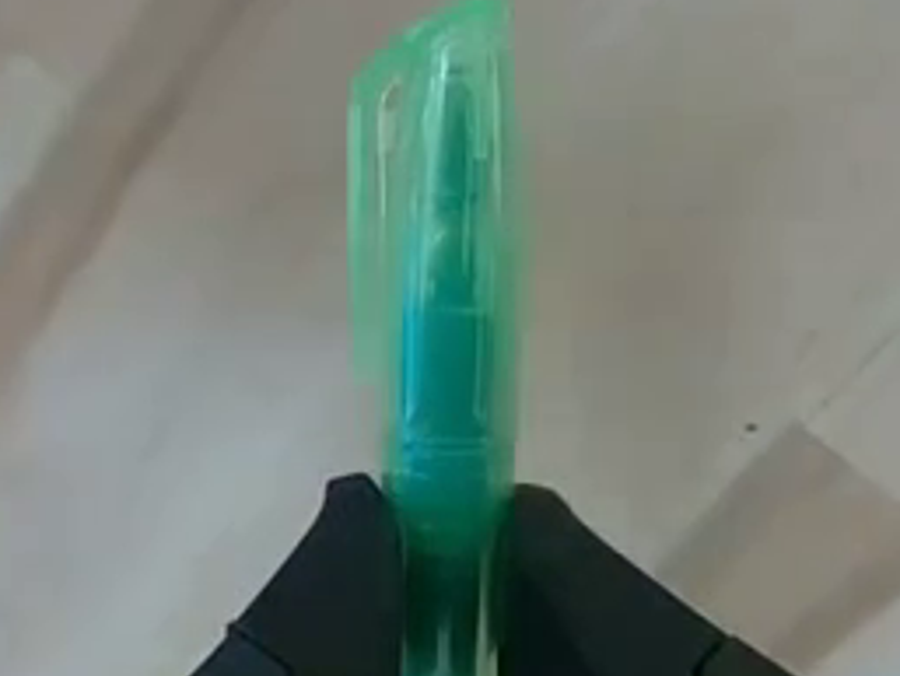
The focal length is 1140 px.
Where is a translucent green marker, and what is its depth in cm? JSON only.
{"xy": [428, 173], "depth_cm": 9.6}
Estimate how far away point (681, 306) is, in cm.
13.7
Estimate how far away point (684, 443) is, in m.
0.144
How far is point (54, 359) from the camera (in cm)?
13.8
